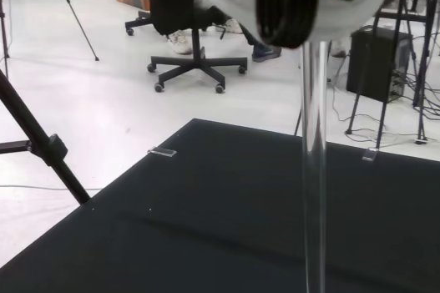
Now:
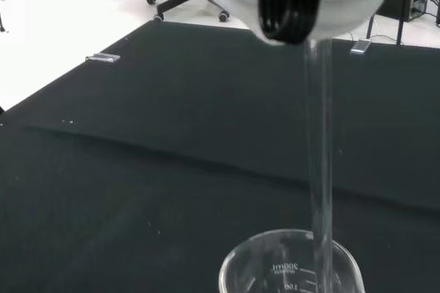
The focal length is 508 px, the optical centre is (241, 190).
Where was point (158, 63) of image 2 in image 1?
[209, 160]
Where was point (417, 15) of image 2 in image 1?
[396, 97]
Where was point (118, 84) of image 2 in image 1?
[181, 178]
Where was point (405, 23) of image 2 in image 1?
[387, 106]
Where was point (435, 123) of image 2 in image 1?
[435, 227]
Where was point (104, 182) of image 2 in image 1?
[188, 263]
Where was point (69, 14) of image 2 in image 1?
[73, 76]
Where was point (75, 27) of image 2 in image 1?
[79, 89]
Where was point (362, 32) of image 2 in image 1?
[348, 110]
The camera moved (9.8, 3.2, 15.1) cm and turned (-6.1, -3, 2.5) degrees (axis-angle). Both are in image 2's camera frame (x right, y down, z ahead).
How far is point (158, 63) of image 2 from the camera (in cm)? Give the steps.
Match in image 1: (209, 160)
Lens distortion: small
Corrected for the turn = (209, 160) rotated by (6.1, 3, -2.5) degrees = (233, 106)
Parallax in x = 233 − 158 = 75 px
Pixels from centre = 233 − 241 = -8 px
Depth = (focal length × move right − pixels from centre × move ahead) ÷ parallax = (508 × 9.8 − (-8) × 15.1) ÷ 75 = (4978.4 − (-120.8)) ÷ 75 = 5099.2 ÷ 75 = 68.0 cm
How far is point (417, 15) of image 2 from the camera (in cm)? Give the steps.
Match in image 1: (396, 97)
Lens distortion: small
Corrected for the turn = (396, 97) rotated by (6.1, 3, -2.5) degrees = (425, 30)
Parallax in y = 30 − 15 = 15 px
Pixels from centre = 30 − 190 = -160 px
Depth = (focal length × move down − pixels from centre × move ahead) ÷ parallax = (508 × 3.2 − (-160) × 15.1) ÷ 15 = (1625.6 − (-2416)) ÷ 15 = 4041.6 ÷ 15 = 269.4 cm
